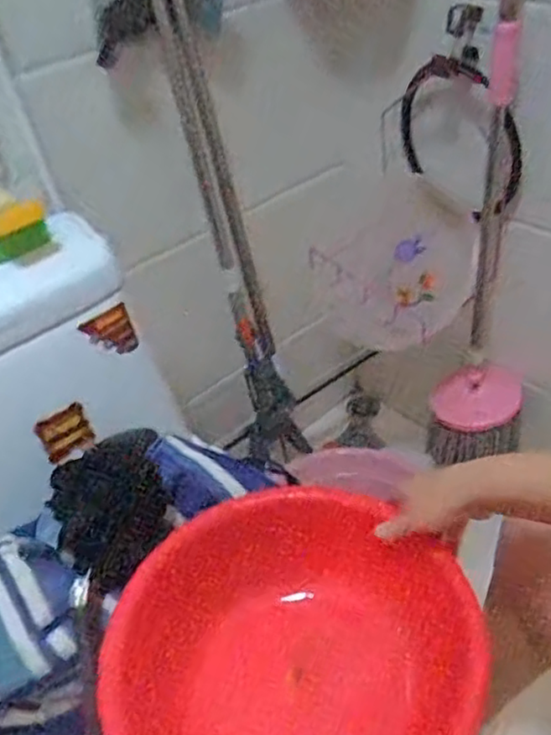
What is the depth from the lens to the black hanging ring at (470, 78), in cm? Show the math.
Edge pixels: (436, 55), (507, 212)
True size across the view ≈ 25.5 cm
Apparent size = √((507 - 436)² + (212 - 55)²) = 172 px
Focal length ≈ 660 px
Distance = focal length · true size / apparent size = 660 · 25.5 / 172 = 97.8 cm
